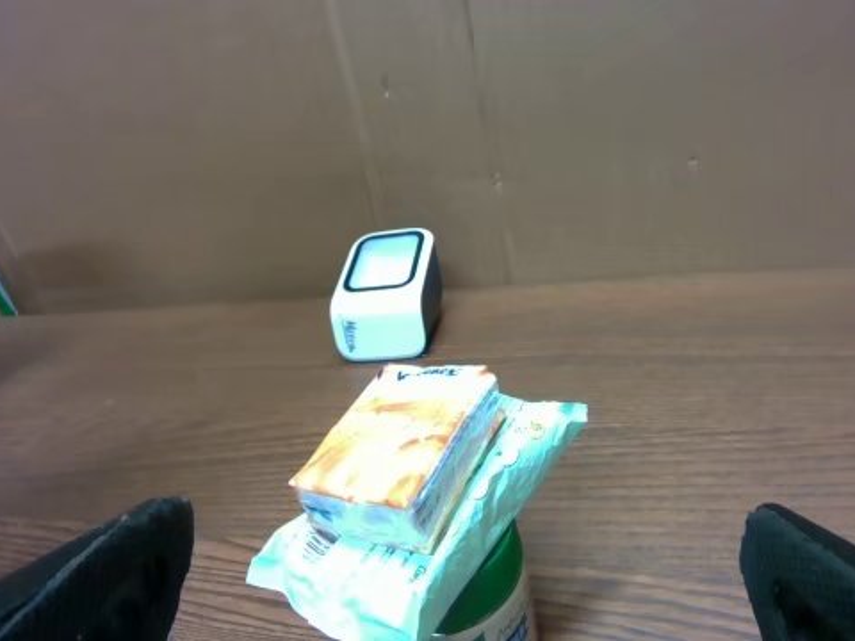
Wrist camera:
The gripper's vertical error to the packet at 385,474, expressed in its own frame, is 0.057 m down.
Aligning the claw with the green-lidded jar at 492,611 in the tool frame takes 0.008 m to the right and 0.118 m down.
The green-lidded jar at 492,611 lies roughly 0.141 m from the fingertips.
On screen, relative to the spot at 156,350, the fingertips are lower.
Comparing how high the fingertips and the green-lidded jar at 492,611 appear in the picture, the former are higher.
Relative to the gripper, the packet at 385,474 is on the left.
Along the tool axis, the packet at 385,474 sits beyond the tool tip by 0.082 m.
